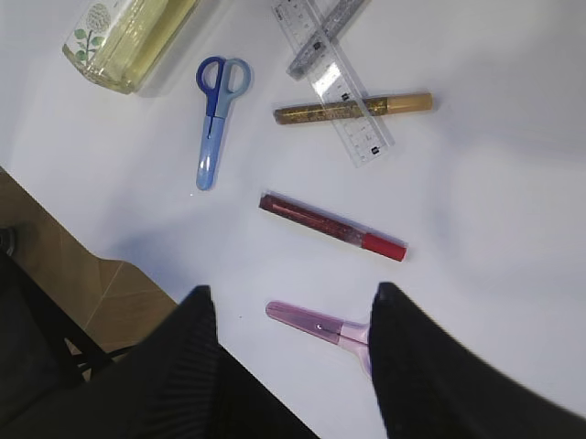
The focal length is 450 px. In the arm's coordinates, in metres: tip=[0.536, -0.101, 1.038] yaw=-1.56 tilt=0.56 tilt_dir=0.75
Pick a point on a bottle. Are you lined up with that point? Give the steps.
Bottle: at (128, 36)
Going straight down, the gripper lands at: (409, 226)
Gap right in the picture ≈ -0.243 m
Gap up in the picture ≈ 0.170 m
Picture right, in the arm's axes = (cos(yaw), sin(yaw)) = (cos(-1.56), sin(-1.56)) = (0.011, -1.000)
Picture up, in the arm's axes = (-sin(yaw), cos(yaw)) = (1.000, 0.011)
Move = gap right × picture right + gap up × picture up = -0.243 × (0.011, -1.000) + 0.170 × (1.000, 0.011) = (0.167, 0.245) m
Goal = tip + move = (0.536, -0.101) + (0.167, 0.245) = (0.703, 0.144) m
Distance to move = √(0.167² + 0.245²) = 0.297 m
Lined up (within 0.02 m)? 0.297 ≥ 0.02, so no
